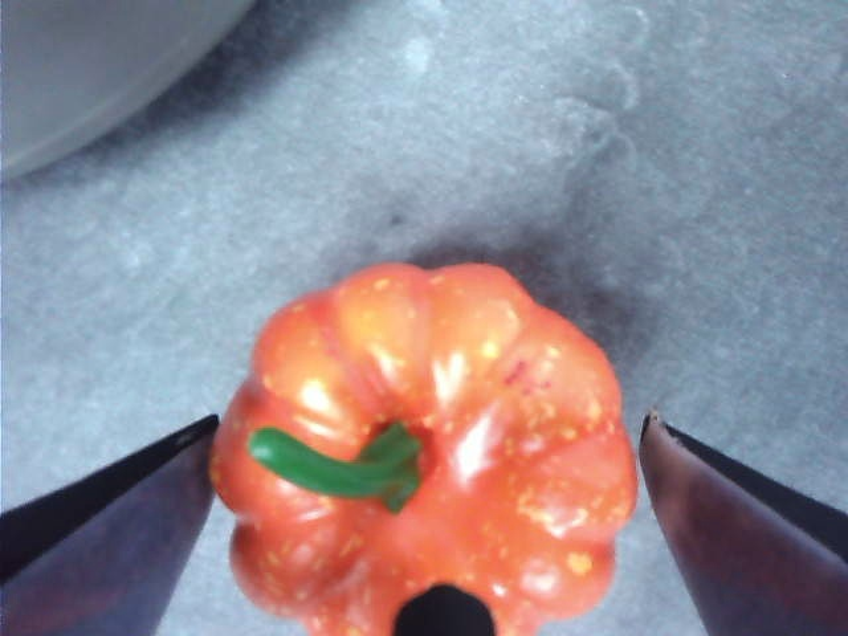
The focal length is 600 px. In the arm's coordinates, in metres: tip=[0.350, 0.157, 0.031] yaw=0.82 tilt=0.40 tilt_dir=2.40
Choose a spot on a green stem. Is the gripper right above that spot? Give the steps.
Green stem: at (337, 467)
Going straight down, the gripper lands at: (434, 431)
Offset right in the picture ≈ -0.014 m
Offset up in the picture ≈ 0.003 m
Picture right, in the arm's axes = (cos(yaw), sin(yaw)) = (cos(0.82), sin(0.82)) = (0.682, 0.731)
Picture up, in the arm's axes = (-sin(yaw), cos(yaw)) = (-0.731, 0.682)
Move = offset right × picture right + offset up × picture up = -0.014 × (0.682, 0.731) + 0.003 × (-0.731, 0.682) = (-0.012, -0.008) m
Goal = tip + move = (0.350, 0.157) + (-0.012, -0.008) = (0.338, 0.149) m
Length of the move = √((-0.012)² + (-0.008)²) = 0.014 m
Lined up (within 0.02 m)? 0.014 < 0.02, so yes
